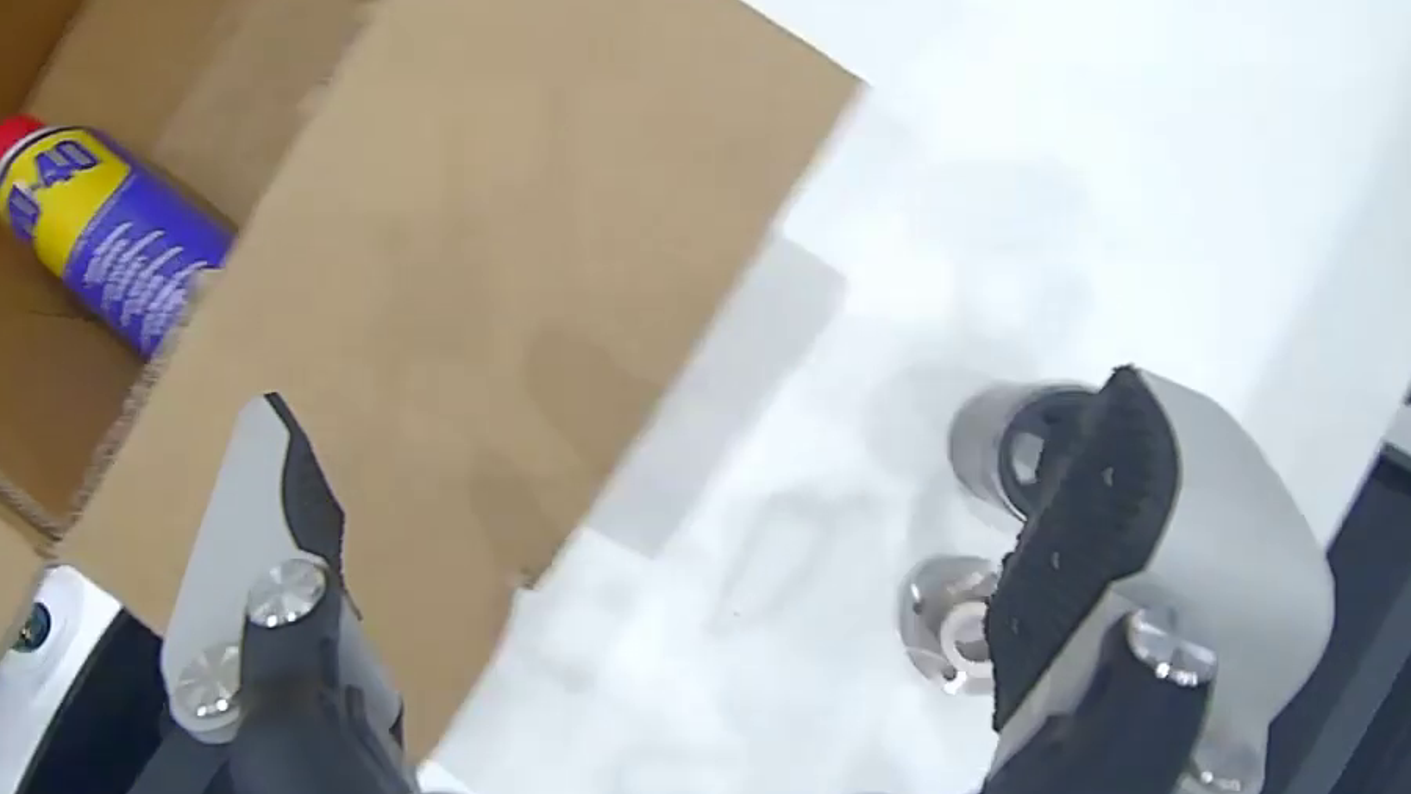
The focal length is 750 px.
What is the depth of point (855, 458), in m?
0.327
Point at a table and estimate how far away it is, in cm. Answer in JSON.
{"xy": [1121, 30], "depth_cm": 31.2}
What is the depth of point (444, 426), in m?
0.192
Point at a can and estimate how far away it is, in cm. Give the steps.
Position in the image: (105, 229)
Edge pixels: (50, 272), (138, 162)
Size in pixels = √((138 - 50)² + (272 - 162)²) = 141 px
Physical size ≈ 6.1 cm
Distance = focal length · physical size / size in pixels = 750 · 6.1 / 141 = 32.4 cm
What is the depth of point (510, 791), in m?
0.348
